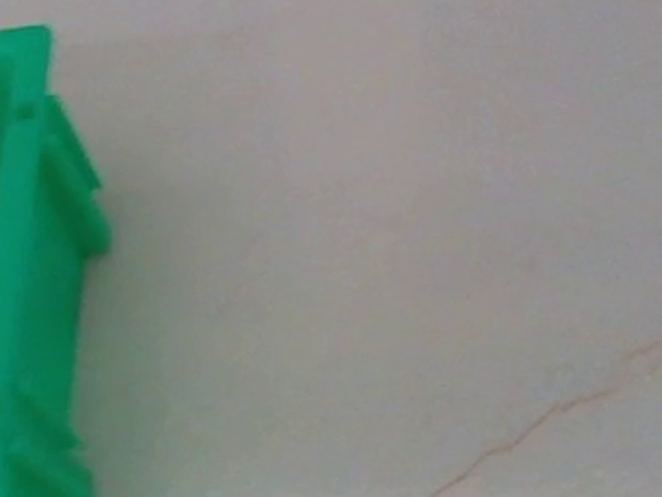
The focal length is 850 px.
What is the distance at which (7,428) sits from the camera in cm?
19.2

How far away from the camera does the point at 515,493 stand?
251 mm

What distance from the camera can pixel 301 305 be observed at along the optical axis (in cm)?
28.5

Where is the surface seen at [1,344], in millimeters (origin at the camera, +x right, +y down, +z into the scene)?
(-78, 23, 198)

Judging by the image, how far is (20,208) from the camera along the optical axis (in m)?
0.22

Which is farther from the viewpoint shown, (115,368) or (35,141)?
(115,368)

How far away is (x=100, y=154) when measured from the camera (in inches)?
12.77

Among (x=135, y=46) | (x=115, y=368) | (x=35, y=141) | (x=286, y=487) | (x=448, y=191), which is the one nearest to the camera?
(x=35, y=141)

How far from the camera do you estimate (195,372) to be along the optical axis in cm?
27.6

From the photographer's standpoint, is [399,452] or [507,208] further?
[507,208]

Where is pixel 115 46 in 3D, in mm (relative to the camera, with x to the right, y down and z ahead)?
(-92, -86, 353)

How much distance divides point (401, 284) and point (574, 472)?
78 millimetres

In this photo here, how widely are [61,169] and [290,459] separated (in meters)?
0.11

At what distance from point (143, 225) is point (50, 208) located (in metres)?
0.06

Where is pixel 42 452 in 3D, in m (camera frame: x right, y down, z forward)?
(-0.072, 0.051, 0.211)

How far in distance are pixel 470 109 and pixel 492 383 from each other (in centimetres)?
10.9

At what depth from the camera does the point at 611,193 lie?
29.9 centimetres

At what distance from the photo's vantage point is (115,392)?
274mm

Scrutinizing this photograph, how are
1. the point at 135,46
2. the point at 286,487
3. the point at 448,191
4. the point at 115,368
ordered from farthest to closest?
1. the point at 135,46
2. the point at 448,191
3. the point at 115,368
4. the point at 286,487

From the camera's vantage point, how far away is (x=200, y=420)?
0.27 metres

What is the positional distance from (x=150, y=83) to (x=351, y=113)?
0.277ft

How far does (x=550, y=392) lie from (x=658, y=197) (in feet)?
0.27
